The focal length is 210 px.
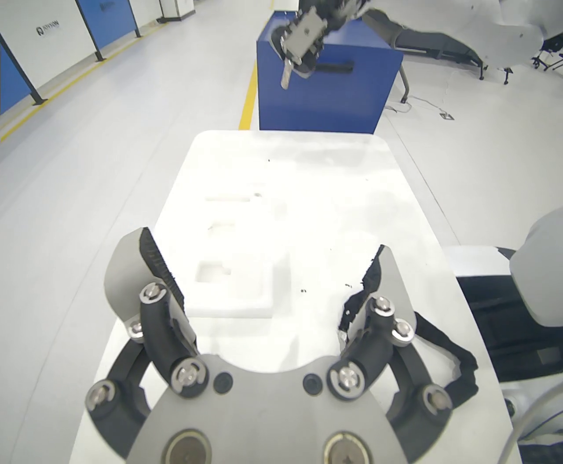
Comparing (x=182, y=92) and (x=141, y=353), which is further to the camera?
(x=182, y=92)

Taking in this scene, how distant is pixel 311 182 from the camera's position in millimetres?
533

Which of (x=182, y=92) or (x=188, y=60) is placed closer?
(x=182, y=92)

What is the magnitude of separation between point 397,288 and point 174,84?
3085mm

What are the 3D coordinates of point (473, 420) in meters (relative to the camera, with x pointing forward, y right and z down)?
(0.248, 0.277, 0.251)

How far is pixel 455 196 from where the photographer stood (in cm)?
139.1

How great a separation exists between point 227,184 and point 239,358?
0.37 m

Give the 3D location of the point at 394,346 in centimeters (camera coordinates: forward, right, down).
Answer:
(8.2, 5.0, 4.4)

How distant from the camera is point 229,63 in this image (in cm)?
271.2

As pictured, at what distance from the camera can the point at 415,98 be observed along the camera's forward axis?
227.9 centimetres

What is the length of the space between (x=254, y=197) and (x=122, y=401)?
42.0 cm

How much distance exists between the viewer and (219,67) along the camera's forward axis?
8.561 ft

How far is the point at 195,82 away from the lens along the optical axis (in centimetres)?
235.7

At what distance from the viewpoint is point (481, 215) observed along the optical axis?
4.249 ft

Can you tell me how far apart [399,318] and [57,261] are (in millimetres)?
1555

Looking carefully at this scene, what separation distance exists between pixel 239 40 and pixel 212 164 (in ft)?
13.64

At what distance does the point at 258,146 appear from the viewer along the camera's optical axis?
2.047ft

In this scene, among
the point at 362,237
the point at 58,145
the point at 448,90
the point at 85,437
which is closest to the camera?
the point at 85,437

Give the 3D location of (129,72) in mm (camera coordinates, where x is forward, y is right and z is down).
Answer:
(2589, -1834, -2142)

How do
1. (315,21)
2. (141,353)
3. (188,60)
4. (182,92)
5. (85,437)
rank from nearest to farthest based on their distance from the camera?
1. (141,353)
2. (315,21)
3. (85,437)
4. (182,92)
5. (188,60)

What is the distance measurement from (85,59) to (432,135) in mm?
4618

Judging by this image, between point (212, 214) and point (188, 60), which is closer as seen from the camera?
point (212, 214)

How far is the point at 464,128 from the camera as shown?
1936 mm
